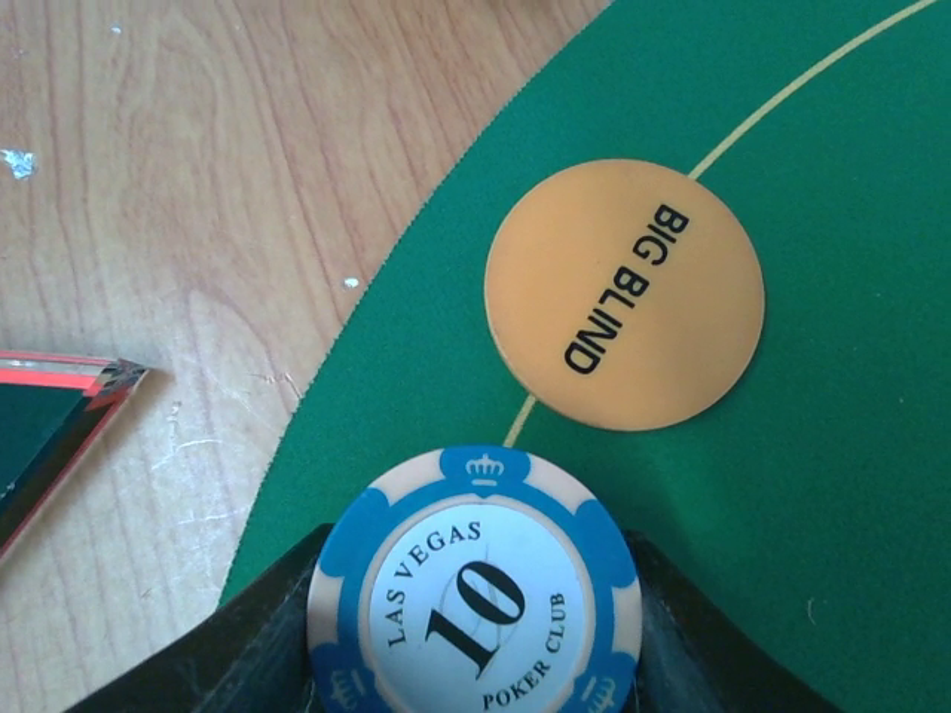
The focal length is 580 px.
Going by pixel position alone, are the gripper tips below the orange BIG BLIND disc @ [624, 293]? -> Yes.
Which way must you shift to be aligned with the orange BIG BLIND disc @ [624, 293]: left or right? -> I'm going with right.
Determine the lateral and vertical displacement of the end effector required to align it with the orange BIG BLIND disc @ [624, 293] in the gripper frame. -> Move the gripper 2.4 cm right and 3.5 cm up.
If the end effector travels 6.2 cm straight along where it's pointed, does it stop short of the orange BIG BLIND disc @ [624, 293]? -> No
